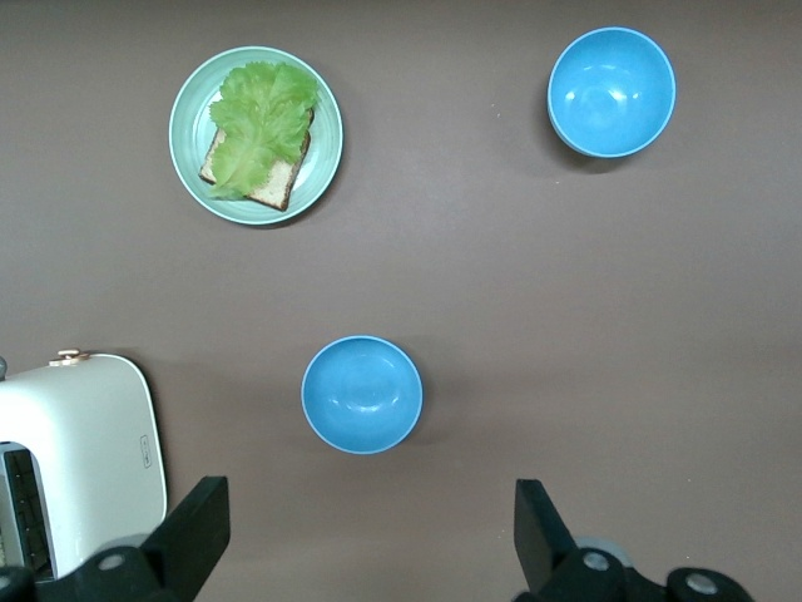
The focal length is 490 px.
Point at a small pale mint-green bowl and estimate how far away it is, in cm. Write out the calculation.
Position in the image: (193, 128)
Edge pixels: (256, 47), (256, 225)
Size in the image = 225 - 47 = 178 px
Physical size: about 20.1 cm
Depth = focal length * physical size / size in the image = 490 * 20.1 / 178 = 55.3 cm
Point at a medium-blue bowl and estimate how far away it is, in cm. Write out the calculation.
Position in the image: (610, 84)
Edge pixels: (612, 28), (612, 157)
Size in the image = 157 - 28 = 129 px
Physical size: about 13.3 cm
Depth = focal length * physical size / size in the image = 490 * 13.3 / 129 = 50.5 cm
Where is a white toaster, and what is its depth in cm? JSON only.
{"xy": [82, 469], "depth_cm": 45.7}
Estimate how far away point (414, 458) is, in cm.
59.7
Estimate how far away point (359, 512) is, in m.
0.604
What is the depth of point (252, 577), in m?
0.615
